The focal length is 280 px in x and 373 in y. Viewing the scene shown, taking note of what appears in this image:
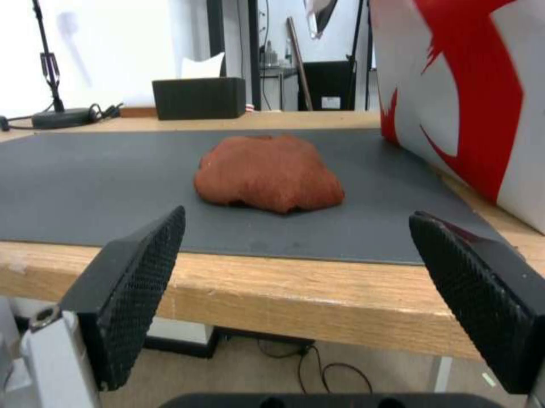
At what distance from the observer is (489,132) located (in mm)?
306

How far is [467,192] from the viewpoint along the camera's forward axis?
1.171ft

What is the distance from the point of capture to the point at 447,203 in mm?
335

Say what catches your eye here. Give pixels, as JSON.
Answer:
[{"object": "towel", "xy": [269, 172]}, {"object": "black box", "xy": [198, 97]}]

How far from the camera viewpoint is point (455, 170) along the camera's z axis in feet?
1.252

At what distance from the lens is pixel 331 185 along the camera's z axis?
32.7 cm

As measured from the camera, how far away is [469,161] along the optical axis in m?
0.347

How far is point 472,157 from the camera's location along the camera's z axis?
0.340 m
